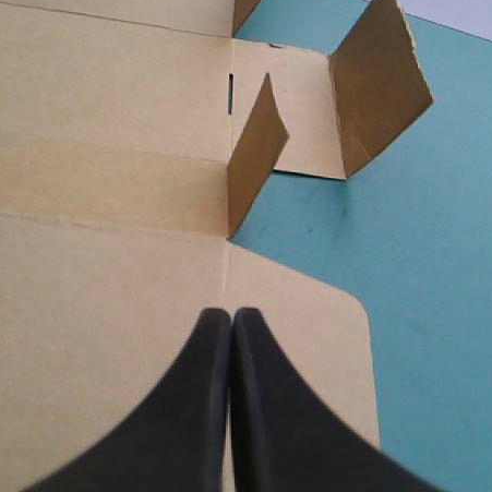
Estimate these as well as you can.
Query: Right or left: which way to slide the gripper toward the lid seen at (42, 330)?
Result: left
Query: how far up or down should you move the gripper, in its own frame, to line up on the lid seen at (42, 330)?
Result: Down by 0.115 m
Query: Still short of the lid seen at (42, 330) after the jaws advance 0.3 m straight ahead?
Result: No
